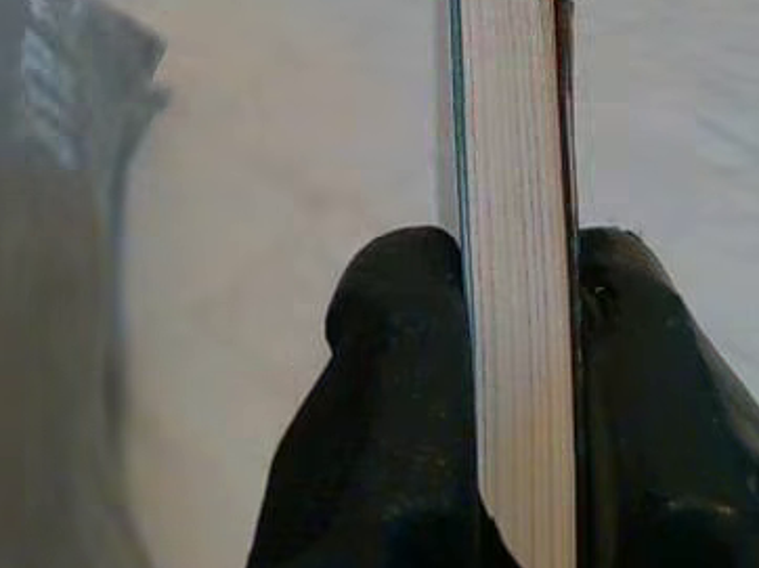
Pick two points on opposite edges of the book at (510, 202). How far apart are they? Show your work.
True span ≈ 1.1 cm
Edge pixels: (459, 204), (572, 201)
Apparent span = √((572 − 459)² + (204 − 201)²) = 113 px
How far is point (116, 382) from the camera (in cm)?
32.4
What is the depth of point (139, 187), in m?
0.41
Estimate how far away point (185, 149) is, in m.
0.43
